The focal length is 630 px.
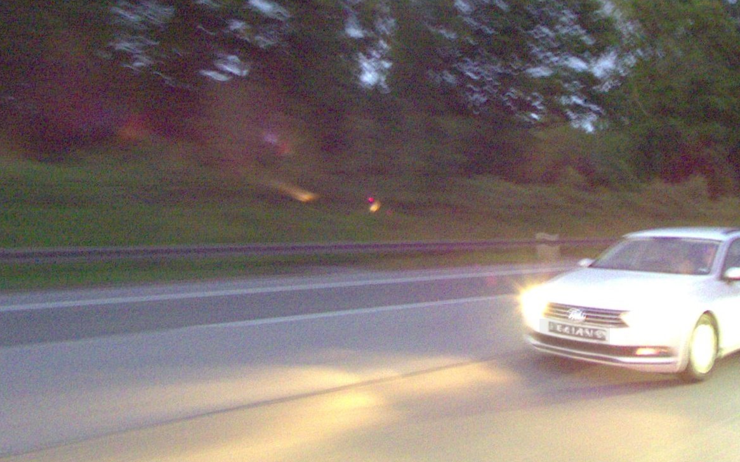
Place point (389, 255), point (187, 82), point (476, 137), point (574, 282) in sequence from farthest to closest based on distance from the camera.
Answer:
point (476, 137) > point (187, 82) > point (389, 255) > point (574, 282)

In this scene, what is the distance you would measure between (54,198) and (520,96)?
3408 cm

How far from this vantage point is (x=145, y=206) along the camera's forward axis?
20687mm

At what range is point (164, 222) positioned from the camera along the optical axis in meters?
20.3

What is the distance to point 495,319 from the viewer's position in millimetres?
9704

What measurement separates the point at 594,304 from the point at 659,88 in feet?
211

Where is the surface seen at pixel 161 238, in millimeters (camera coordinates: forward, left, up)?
(19622, 6321, -220)

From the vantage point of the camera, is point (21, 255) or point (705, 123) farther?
point (705, 123)

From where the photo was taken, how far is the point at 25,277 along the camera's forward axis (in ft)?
46.3

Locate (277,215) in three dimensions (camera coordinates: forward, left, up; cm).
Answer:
(2309, 332, 53)

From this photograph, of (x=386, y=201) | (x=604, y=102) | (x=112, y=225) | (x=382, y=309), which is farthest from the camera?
(x=604, y=102)

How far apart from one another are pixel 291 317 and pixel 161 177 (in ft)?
42.8

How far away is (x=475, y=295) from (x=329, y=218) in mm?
12148

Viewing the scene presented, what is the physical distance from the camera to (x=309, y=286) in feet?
49.4

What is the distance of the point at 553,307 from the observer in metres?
6.92

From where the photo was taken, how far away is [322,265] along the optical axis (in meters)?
19.8

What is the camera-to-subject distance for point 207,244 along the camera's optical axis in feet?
56.1

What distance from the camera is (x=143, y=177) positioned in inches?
844

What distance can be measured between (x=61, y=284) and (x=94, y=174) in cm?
710

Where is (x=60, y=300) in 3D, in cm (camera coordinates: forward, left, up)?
(1220, 577, -126)

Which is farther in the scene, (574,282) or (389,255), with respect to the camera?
(389,255)

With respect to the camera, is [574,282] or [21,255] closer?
[574,282]

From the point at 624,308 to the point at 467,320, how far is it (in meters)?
3.54
